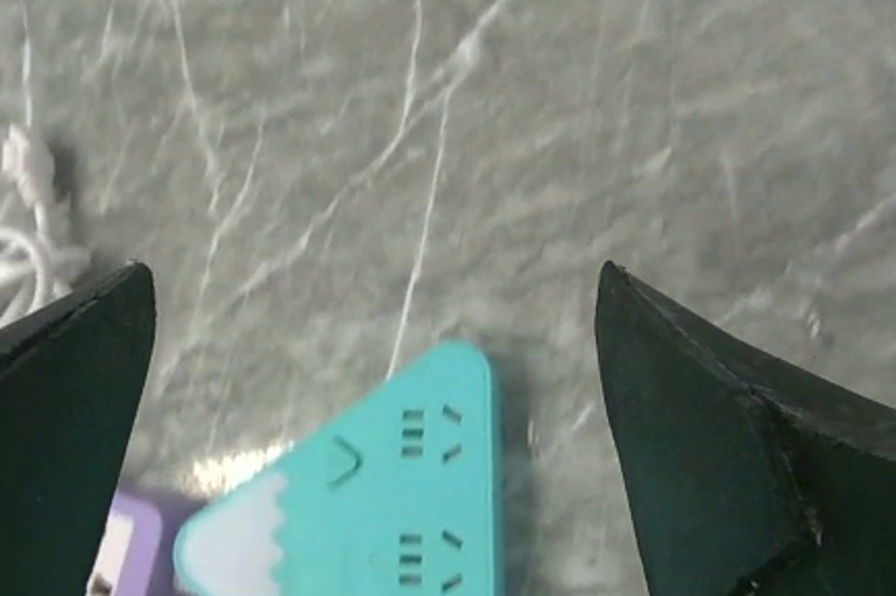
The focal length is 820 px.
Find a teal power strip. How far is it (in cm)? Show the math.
Location: (352, 559)
Edge pixels: (195, 515), (499, 515)
Size in the image = 499 - 195 = 304 px
Real size ≈ 11.0 cm
Depth = focal length * real size / size in the image = 820 * 11.0 / 304 = 29.7 cm
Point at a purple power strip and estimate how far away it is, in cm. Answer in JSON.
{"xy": [131, 586], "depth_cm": 31.5}
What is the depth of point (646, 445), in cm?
11.8
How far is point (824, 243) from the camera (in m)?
0.295
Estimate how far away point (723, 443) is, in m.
0.089
